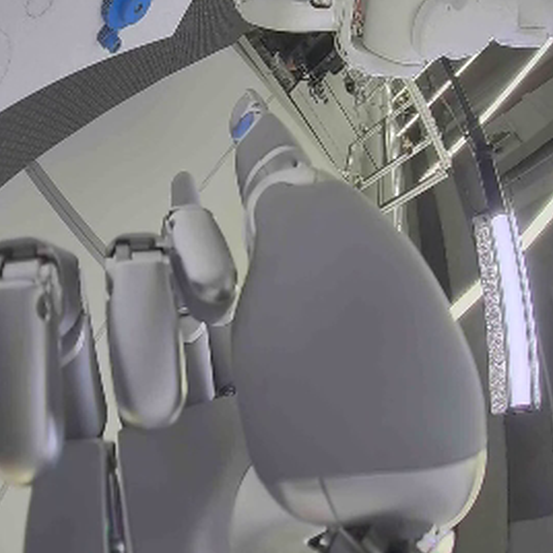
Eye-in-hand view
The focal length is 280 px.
[request] What is the depth value of the spot at column 217, row 131 (feet)? Answer in JSON.
[reply] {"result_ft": 4.2}
[request] What is the depth value of the spot at column 145, row 180 (feet)? Answer in JSON.
[reply] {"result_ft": 3.4}
[request] What is the depth value of the spot at column 465, row 248 (feet)? Answer in JSON.
[reply] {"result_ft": 8.5}
[request] What is the depth value of the spot at column 58, row 34 (feet)? Answer in JSON.
[reply] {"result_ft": 0.5}
[request] What is the depth value of the spot at column 450, row 258 (feet)? Answer in JSON.
[reply] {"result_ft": 8.8}
[request] What is the depth value of the spot at column 469, row 254 (feet)? Answer in JSON.
[reply] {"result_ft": 8.4}
